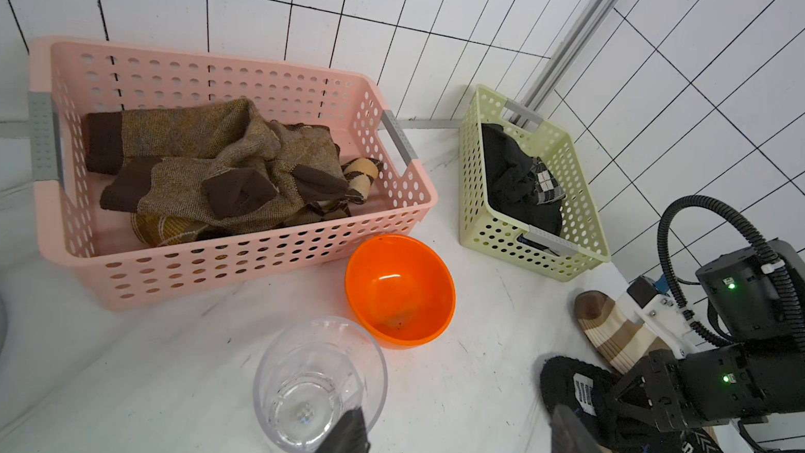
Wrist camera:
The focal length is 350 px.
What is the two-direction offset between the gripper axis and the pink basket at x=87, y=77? Left 318 mm, up 59 mm.
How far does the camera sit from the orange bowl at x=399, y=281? 376 mm.
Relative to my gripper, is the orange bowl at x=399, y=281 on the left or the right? Left.
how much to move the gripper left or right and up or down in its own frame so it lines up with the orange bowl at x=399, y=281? Left 49 mm, down 133 mm.
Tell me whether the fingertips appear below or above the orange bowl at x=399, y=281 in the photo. Below.
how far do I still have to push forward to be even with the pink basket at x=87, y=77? 268 mm.
